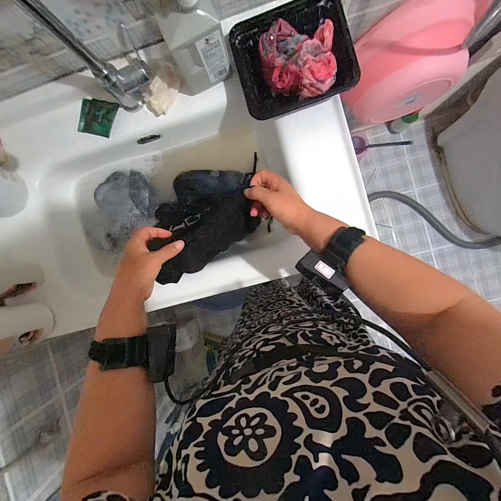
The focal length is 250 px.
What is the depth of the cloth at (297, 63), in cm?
41.3
